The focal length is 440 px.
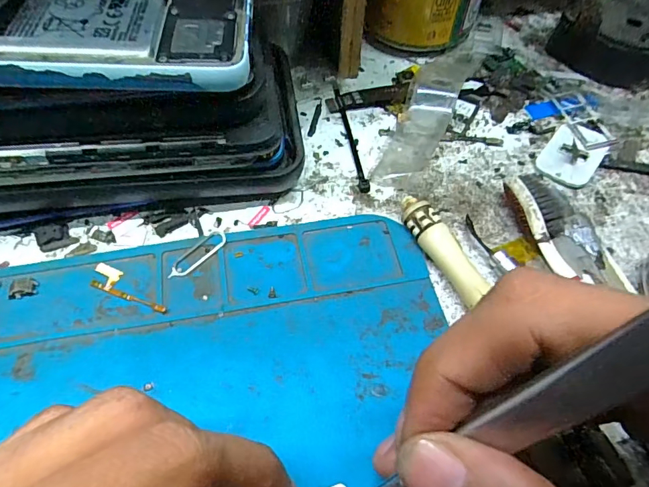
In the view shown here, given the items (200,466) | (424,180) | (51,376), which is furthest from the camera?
(424,180)

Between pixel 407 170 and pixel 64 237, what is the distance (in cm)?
14.8

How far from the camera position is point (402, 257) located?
172 millimetres

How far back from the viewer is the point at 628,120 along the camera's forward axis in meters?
0.224

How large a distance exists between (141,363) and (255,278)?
0.049 metres

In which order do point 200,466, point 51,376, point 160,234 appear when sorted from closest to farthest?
point 200,466 → point 51,376 → point 160,234

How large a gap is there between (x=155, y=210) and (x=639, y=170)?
22.1 centimetres

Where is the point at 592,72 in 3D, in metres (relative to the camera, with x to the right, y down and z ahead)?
(0.147, -0.094, 0.241)

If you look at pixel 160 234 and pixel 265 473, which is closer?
pixel 265 473

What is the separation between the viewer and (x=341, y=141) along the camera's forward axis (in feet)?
0.685

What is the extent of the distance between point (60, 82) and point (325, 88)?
0.136 m

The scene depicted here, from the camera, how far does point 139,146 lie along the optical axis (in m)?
0.146

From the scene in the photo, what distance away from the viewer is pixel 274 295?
0.162m

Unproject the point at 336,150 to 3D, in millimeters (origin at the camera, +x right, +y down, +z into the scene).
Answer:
(6, -44, 206)

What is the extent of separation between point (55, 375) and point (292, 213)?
104 mm

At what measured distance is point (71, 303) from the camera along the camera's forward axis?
0.158 meters

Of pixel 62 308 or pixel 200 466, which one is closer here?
pixel 200 466

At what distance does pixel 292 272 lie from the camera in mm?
168

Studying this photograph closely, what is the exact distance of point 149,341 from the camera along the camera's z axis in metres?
0.152

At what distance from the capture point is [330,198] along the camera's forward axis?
0.190m

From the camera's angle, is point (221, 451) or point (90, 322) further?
point (90, 322)

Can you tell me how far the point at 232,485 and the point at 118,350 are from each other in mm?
79

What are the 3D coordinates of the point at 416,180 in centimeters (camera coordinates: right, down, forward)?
(4.1, -2.8, 19.7)
